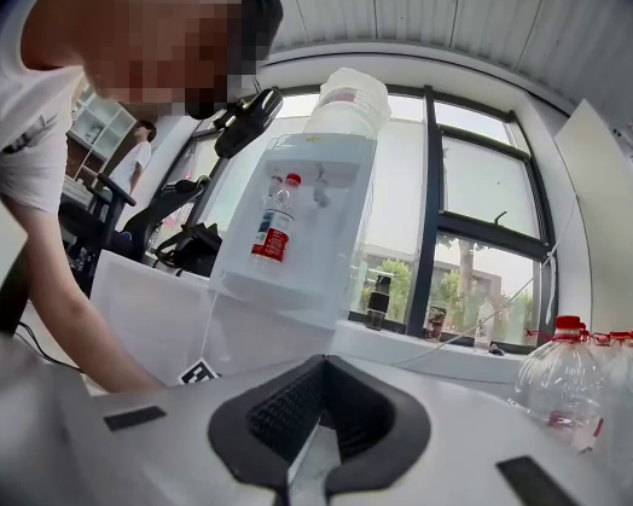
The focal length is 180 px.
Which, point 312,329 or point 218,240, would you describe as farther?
point 218,240

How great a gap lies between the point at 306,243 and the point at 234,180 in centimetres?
135.4

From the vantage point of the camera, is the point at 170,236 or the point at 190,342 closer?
the point at 190,342

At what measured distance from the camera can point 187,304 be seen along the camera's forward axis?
36.4cm

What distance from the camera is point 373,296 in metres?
0.75

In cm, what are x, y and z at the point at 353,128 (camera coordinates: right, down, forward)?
(10.3, -36.9, 47.9)

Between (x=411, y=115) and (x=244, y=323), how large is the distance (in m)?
1.84

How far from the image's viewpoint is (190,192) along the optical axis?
108.0cm

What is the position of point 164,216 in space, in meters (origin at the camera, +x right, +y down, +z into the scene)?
(-0.900, -0.221, 0.926)

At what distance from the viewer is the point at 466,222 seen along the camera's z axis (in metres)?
0.83

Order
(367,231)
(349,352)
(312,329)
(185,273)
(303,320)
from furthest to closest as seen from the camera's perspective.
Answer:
(367,231)
(185,273)
(349,352)
(312,329)
(303,320)

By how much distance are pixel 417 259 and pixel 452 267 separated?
0.729 feet

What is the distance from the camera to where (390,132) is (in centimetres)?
120.6

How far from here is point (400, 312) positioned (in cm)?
83.5

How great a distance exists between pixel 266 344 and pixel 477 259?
3.659ft

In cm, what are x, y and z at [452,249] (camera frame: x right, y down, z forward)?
(74.6, -2.6, 86.0)

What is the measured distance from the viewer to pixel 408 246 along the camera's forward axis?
3.012ft

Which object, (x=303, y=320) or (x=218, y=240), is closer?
(x=303, y=320)

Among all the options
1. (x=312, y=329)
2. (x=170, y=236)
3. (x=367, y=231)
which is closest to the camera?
(x=312, y=329)

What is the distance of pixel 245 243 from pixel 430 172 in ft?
3.70

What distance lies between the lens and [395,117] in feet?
4.11

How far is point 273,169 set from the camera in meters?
0.43

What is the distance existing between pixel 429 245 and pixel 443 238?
159 mm
